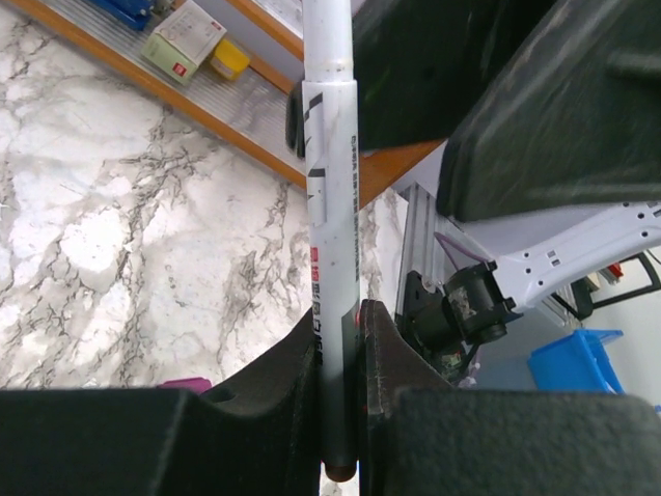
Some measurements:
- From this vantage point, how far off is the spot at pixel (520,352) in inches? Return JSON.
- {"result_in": 30.1}
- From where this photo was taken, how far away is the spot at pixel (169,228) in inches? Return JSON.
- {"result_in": 17.4}
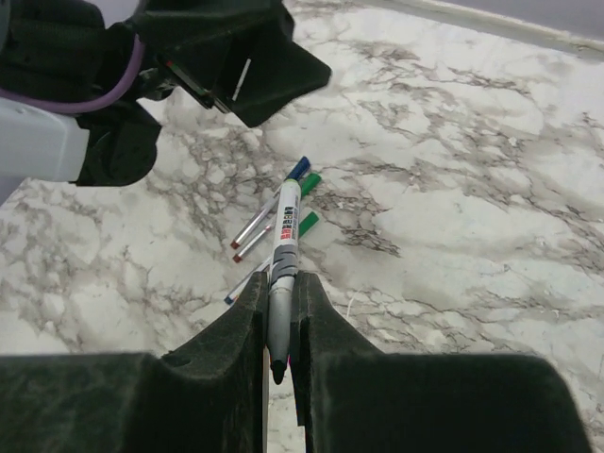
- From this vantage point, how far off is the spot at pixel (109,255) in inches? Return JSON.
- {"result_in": 20.7}
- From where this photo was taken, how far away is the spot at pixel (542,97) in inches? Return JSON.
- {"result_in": 18.5}
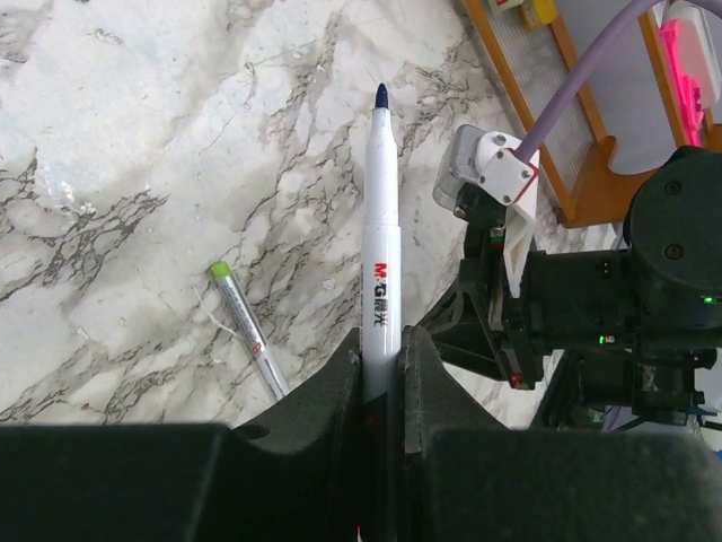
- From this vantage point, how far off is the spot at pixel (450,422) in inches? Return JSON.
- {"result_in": 3.0}
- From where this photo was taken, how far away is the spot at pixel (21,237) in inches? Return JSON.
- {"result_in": 9.0}
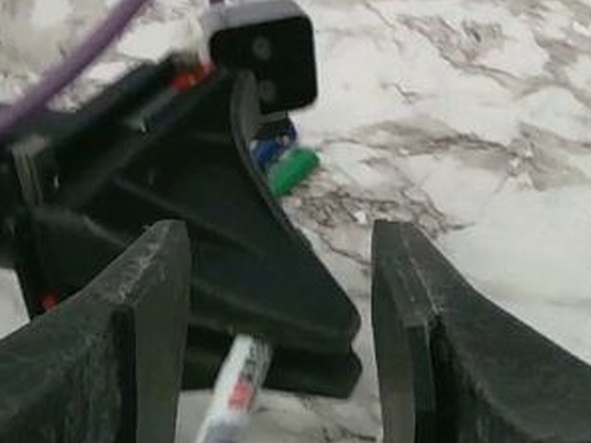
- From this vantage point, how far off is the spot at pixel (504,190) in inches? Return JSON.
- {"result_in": 17.5}
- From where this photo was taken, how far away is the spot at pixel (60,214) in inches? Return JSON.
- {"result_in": 8.9}
